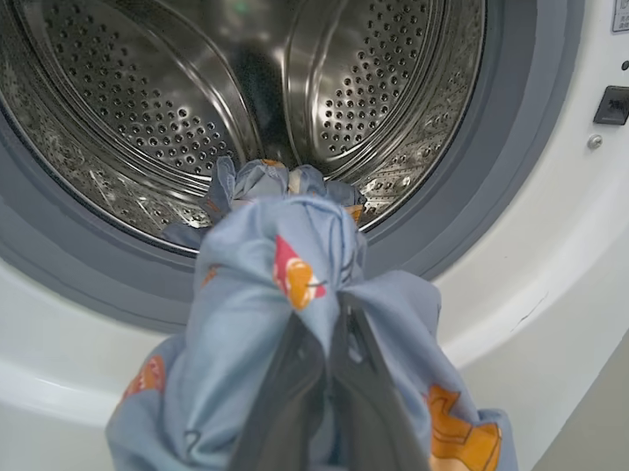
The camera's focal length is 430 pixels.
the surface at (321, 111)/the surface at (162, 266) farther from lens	the surface at (321, 111)
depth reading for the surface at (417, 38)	47.7 cm
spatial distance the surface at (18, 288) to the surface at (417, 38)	44.4 cm
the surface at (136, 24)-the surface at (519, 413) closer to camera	the surface at (519, 413)
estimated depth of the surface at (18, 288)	22.9 cm
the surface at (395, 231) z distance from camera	29.1 cm
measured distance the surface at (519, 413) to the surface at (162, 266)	32.4 cm
